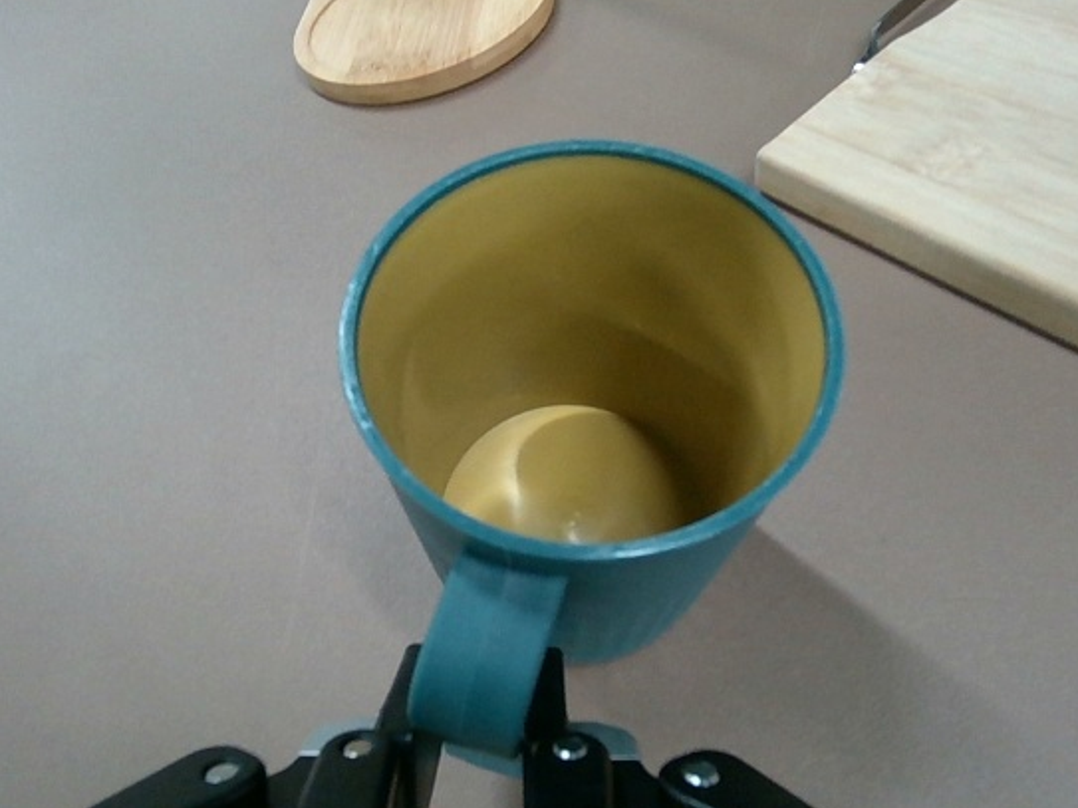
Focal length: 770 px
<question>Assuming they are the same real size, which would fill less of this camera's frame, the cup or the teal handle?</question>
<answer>The cup</answer>
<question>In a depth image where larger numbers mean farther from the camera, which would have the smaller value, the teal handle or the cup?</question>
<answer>The teal handle</answer>
